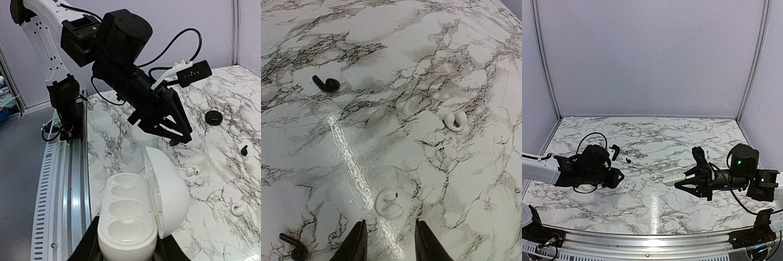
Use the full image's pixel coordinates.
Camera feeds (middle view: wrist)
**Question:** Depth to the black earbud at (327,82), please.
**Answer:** around 7.2 inches

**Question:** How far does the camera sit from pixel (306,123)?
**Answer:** around 6.6 inches

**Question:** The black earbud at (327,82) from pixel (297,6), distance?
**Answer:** around 7.0 inches

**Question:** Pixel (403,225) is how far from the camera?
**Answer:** around 6.2 inches

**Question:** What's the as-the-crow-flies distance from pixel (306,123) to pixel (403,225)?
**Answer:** around 5.4 inches

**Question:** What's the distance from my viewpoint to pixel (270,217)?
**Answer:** around 5.1 inches

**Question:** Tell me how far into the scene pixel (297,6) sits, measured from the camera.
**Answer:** around 8.8 inches

